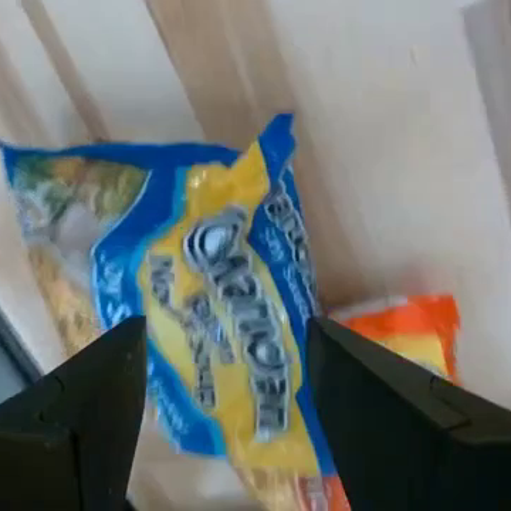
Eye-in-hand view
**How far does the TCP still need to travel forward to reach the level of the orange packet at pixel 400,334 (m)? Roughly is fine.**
0.05 meters

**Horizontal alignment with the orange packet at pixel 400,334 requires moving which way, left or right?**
right

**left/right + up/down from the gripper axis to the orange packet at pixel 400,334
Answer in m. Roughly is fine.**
0.07 meters right, 0.03 meters down

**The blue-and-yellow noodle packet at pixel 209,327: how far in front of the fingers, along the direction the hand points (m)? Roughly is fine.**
0.03 meters

